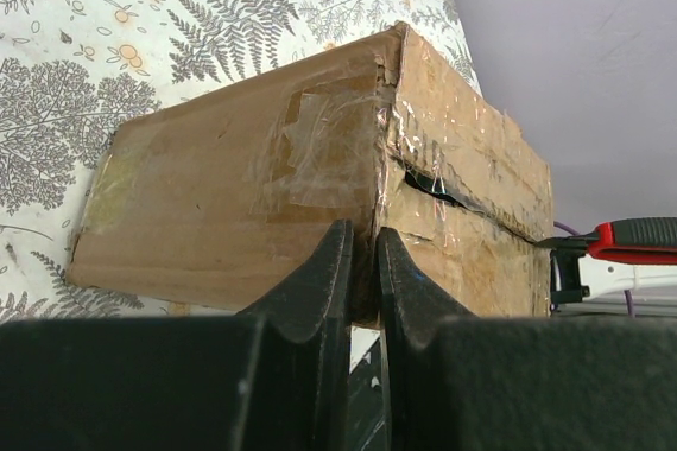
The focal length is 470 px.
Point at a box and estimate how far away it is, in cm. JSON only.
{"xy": [217, 191], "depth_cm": 18.9}
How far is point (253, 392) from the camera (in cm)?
3.9
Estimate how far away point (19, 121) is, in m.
0.254
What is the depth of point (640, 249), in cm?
23.1
